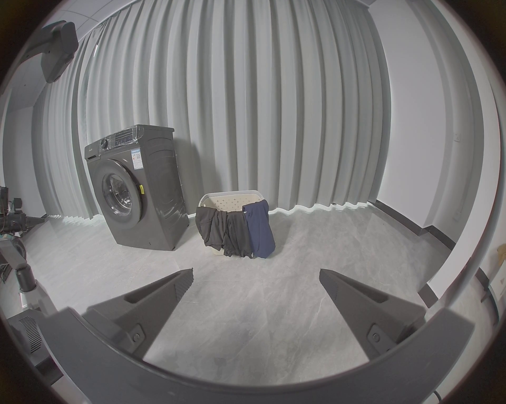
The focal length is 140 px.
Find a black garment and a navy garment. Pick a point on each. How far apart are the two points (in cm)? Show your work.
Black garment: at (222, 229), depth ≈ 72.2 cm
Navy garment: at (260, 229), depth ≈ 74.7 cm
Difference in the image plane ≈ 20.5 cm
Depth difference = 74.7 − 72.2 = 2.5 cm
Total distance = √(difference in the image plane² + depth difference²) = √(20.5² + 2.5²) = 20.7 cm
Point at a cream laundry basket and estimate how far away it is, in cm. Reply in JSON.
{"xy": [230, 201], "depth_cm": 97.4}
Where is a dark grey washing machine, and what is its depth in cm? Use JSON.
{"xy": [138, 183], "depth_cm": 65.1}
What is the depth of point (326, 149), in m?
1.18
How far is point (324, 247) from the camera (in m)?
0.90
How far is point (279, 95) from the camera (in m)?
0.97
